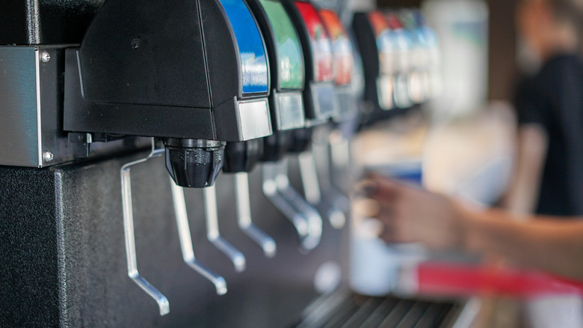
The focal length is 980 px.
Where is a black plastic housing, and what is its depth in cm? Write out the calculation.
Location: (370, 70)
Endpoints: (361, 13), (377, 120)
Apparent span = √((377 - 361)² + (120 - 13)²) = 108 px
True span ≈ 13.5 cm
Distance = focal length × true span / apparent span = 980 × 13.5 / 108 = 122.5 cm
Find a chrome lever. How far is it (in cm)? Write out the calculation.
Location: (131, 231)
Endpoints: (131, 162), (161, 314)
Apparent span = √((161 - 131)² + (314 - 162)²) = 155 px
True span ≈ 14.3 cm
Distance = focal length × true span / apparent span = 980 × 14.3 / 155 = 90.4 cm
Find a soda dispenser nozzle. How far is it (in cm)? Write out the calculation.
Location: (193, 161)
Endpoints: (166, 158), (222, 164)
Apparent span = √((222 - 166)² + (164 - 158)²) = 56 px
True span ≈ 4.8 cm
Distance = focal length × true span / apparent span = 980 × 4.8 / 56 = 84.0 cm
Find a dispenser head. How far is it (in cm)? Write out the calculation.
Location: (339, 47)
Endpoints: (329, 9), (348, 84)
Apparent span = √((348 - 329)² + (84 - 9)²) = 77 px
True span ≈ 8.2 cm
Distance = focal length × true span / apparent span = 980 × 8.2 / 77 = 104.4 cm
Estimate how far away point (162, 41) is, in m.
0.813
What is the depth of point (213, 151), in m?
0.843
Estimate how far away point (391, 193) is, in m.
1.309
